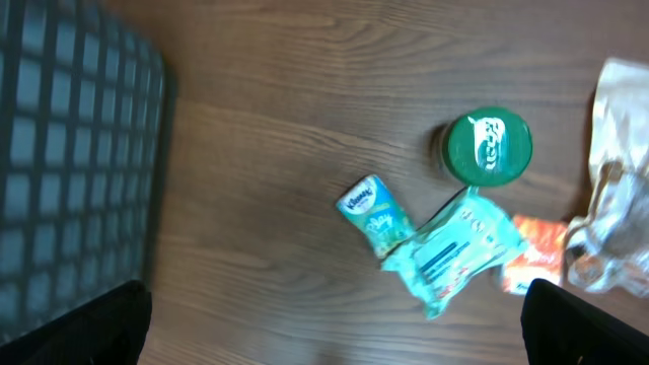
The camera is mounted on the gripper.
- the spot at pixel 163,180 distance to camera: 0.400 m
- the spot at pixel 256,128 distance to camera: 0.380 m
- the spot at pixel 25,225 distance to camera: 0.218 m
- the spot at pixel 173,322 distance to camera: 0.404 m
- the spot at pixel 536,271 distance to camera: 0.310 m
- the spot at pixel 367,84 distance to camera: 0.359 m
